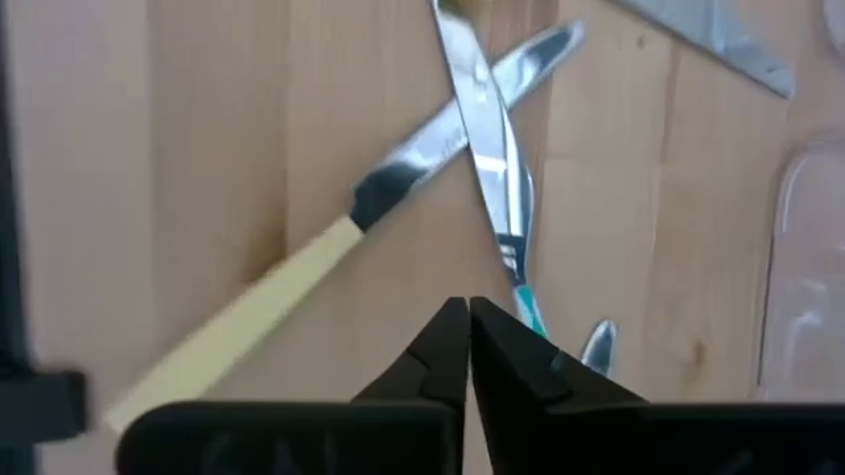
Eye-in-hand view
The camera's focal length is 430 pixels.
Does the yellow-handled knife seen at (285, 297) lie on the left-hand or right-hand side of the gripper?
left
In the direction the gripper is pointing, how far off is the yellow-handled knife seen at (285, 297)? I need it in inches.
1.8 in
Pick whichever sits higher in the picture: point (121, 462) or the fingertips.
the fingertips
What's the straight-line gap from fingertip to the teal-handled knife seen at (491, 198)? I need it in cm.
6.2 cm
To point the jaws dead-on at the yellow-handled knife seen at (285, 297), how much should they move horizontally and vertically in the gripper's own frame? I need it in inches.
left by 2.5 in and down by 0.8 in
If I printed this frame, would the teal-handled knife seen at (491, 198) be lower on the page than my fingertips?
no
